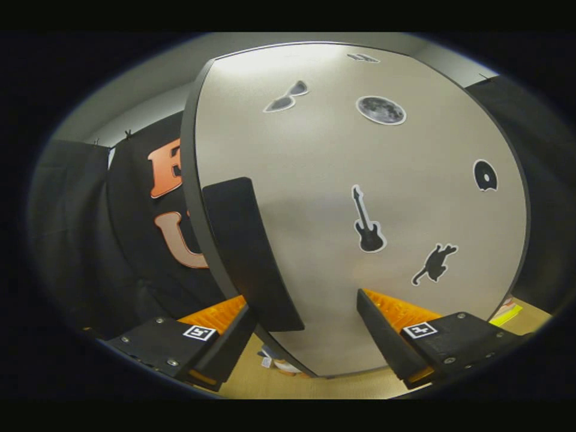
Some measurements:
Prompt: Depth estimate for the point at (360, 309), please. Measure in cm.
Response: 12.2 centimetres

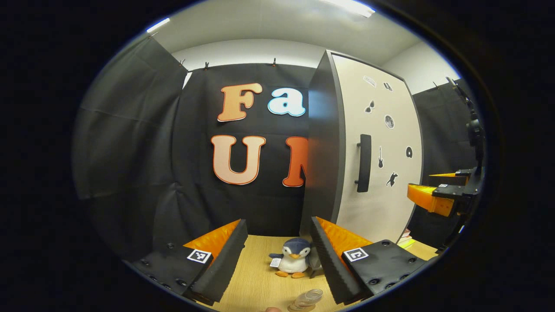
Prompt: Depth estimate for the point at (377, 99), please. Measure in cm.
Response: 31.0 centimetres

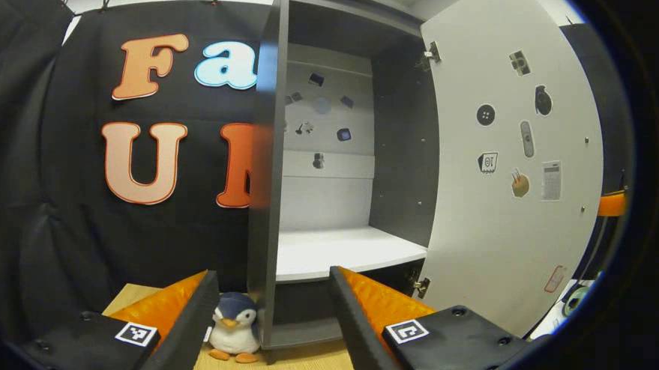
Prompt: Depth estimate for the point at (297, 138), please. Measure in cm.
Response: 66.3 centimetres

